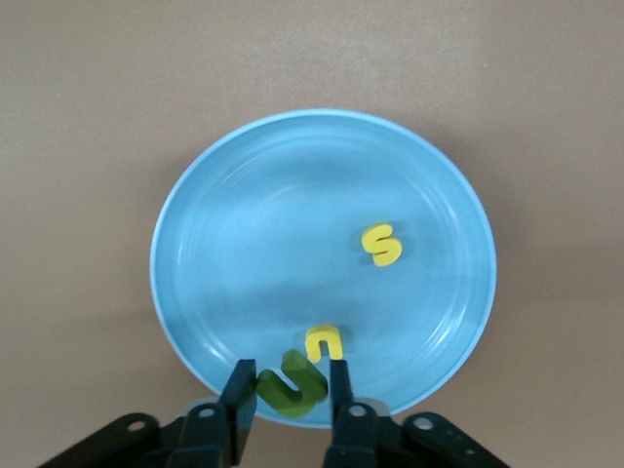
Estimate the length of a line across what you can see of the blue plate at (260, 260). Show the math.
Real size ≈ 19.3 cm
Opposite edges: (154, 236), (495, 276)
Apparent size = √((495 − 154)² + (276 − 236)²) = 343 px
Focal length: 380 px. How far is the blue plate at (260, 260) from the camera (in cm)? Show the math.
Depth = focal length × real size ÷ apparent size = 380 × 19.3 ÷ 343 = 21.4 cm
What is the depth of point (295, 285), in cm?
24.0
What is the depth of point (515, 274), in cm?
24.0
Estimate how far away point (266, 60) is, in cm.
20.7
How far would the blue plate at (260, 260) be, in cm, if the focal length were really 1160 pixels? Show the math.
Depth = focal length × real size ÷ apparent size = 1160 × 19.3 ÷ 343 = 65.3 cm
